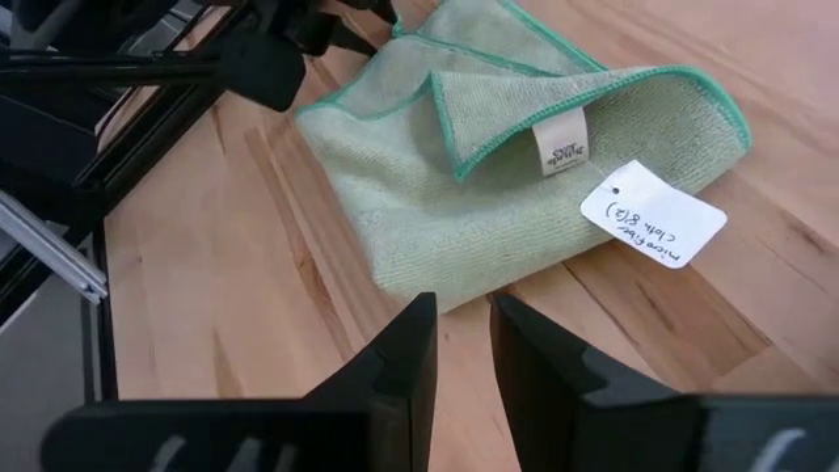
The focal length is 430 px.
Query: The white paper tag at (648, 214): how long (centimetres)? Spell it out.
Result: Five centimetres.
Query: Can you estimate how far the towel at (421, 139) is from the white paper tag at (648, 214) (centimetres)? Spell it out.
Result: Fourteen centimetres.
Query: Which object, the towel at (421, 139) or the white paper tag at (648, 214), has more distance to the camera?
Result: The towel.
